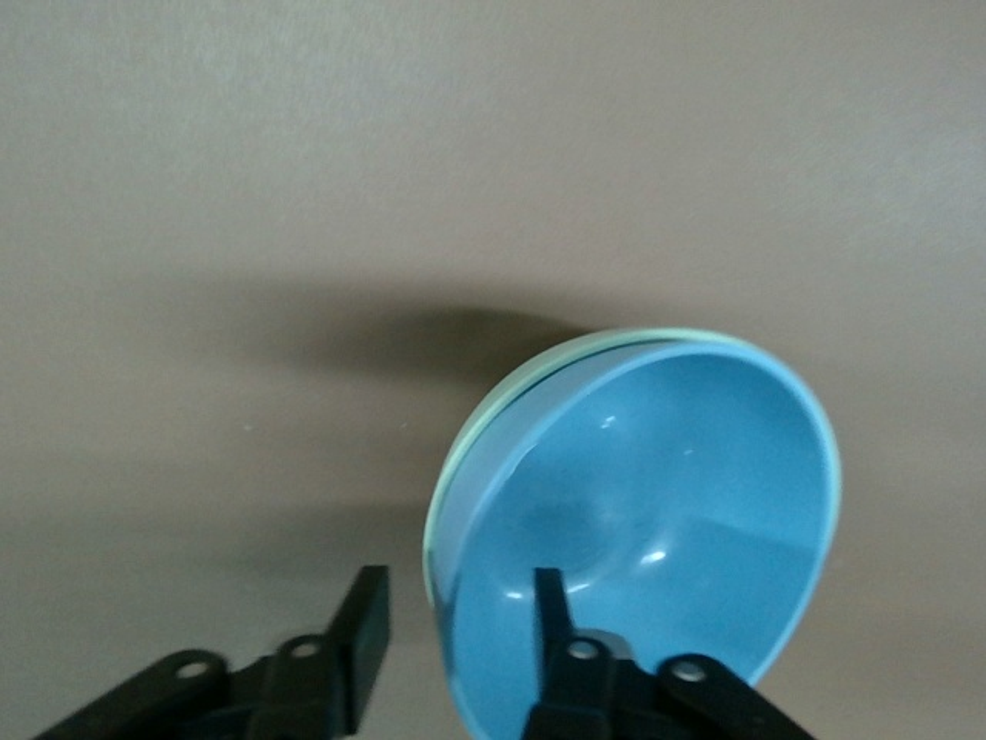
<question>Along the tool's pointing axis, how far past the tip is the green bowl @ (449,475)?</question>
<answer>0.008 meters</answer>
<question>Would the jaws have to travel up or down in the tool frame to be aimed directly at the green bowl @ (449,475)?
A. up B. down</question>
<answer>A</answer>
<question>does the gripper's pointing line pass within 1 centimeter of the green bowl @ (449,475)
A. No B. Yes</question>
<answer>A</answer>
